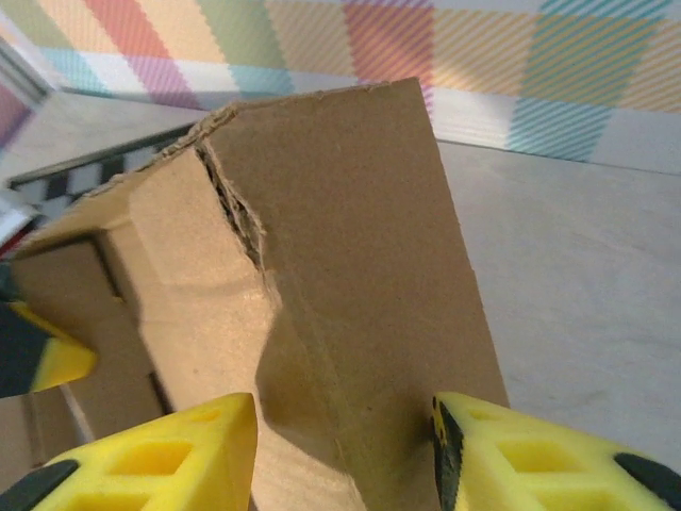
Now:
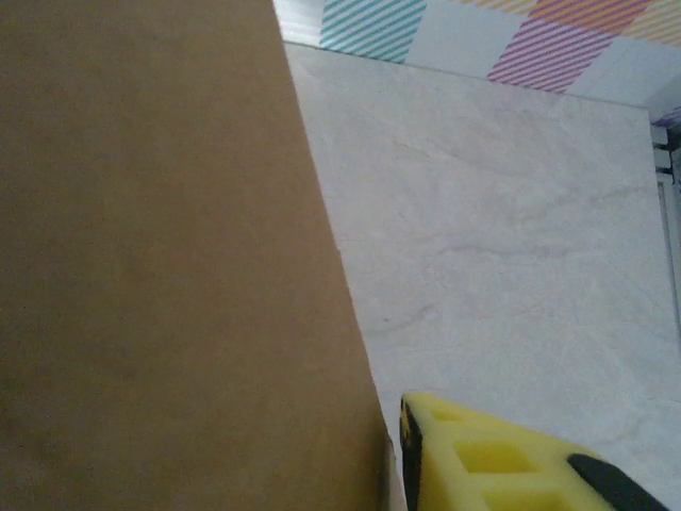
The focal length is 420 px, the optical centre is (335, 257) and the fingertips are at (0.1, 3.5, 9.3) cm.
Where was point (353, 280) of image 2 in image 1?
[520, 355]
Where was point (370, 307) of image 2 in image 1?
[535, 382]
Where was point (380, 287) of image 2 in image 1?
[547, 366]
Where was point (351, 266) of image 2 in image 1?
[518, 342]
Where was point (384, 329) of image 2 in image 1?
[549, 407]
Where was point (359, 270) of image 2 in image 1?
[526, 347]
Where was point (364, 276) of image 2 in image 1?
[531, 352]
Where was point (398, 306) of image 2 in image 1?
[565, 386]
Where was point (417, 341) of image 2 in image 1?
[583, 425]
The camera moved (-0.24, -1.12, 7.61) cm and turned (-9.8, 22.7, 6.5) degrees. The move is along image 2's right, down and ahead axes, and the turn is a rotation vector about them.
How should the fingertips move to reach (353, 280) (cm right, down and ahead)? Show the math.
Match in image 1: (520, 355)
Lens distortion: small, but the shift is too small to rely on once the turn is undone
Depth by eye ≈ 35.7 cm
Right of the camera = (x - centre x) · depth / focal length = (353 - 335) · 35.7 / 420 = 1.5 cm
Down from the camera = (y - centre y) · depth / focal length = (280 - 257) · 35.7 / 420 = 2.0 cm
Offset = (right, down, depth) - fingertips = (1.5, 2.0, 35.7) - (0.1, 3.5, 9.3) = (1.4, -1.5, 26.4) cm
Between the fingers? no
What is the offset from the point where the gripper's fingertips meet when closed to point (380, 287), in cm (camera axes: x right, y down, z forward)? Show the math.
Match in image 1: (547, 366)
Lens distortion: small
Corrected for the turn = (547, 366) rotated by (9.8, -22.7, -6.5) degrees = (368, 271)
Disparity in y = 271 - 287 = -16 px
Pixels from centre = 271 - 257 = 14 px
Depth = (focal length · move down - pixels from centre · move ahead) / disparity = (420 · (-1.12) - 14 · 7.61) / (-16) = (-470.4 - 106.54) / (-16) = -576.94 / (-16) = 36.1 cm
Right of the camera = (x - centre x) · depth / focal length = (380 - 335) · 36.1 / 420 = 3.9 cm
Down from the camera = (y - centre y) · depth / focal length = (287 - 257) · 36.1 / 420 = 2.6 cm
Offset = (right, down, depth) - fingertips = (3.9, 2.6, 36.1) - (0.1, 3.5, 9.3) = (3.8, -0.9, 26.8) cm
Between the fingers? no
